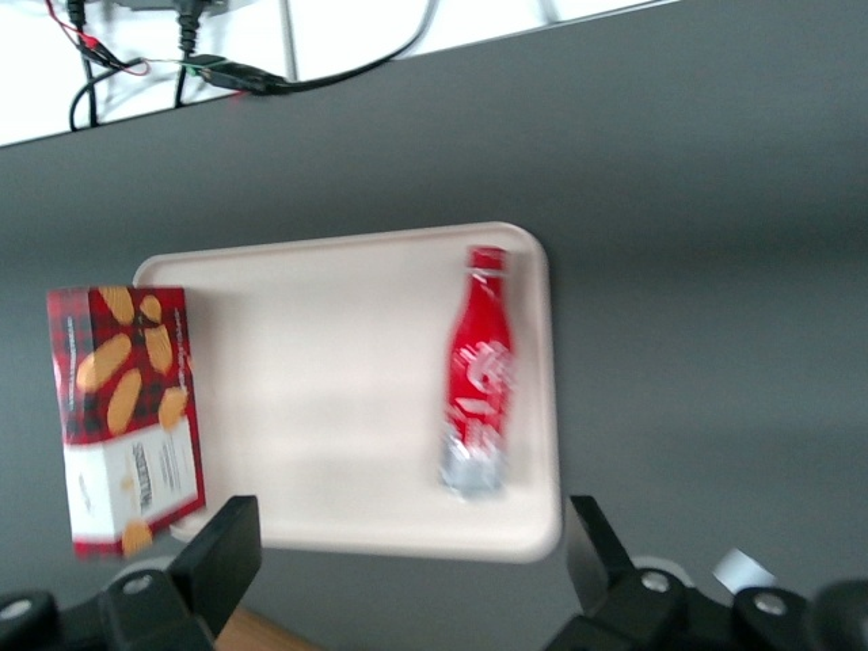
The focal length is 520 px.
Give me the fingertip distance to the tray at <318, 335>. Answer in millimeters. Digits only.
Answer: 334
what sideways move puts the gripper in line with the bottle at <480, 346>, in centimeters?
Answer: right by 3.9
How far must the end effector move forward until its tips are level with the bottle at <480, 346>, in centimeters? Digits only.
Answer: 24.0
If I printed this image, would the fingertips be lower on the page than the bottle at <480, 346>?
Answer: yes
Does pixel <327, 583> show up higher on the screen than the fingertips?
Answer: no
